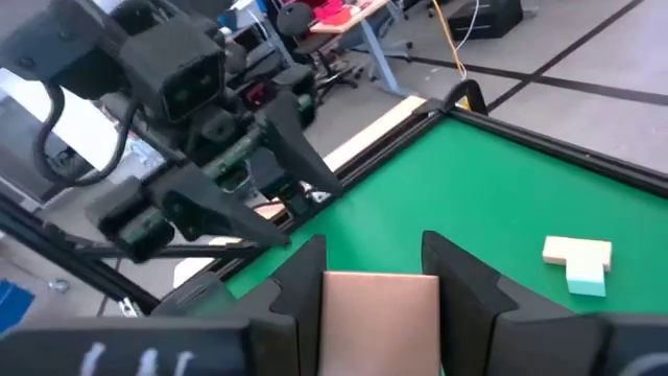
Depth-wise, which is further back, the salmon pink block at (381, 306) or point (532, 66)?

point (532, 66)

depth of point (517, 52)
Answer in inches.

approx. 89.5 in

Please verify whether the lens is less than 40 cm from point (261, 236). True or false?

true

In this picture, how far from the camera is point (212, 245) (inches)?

approx. 25.4 in

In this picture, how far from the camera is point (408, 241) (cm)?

approx. 51.5 cm

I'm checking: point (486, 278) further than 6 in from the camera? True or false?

false

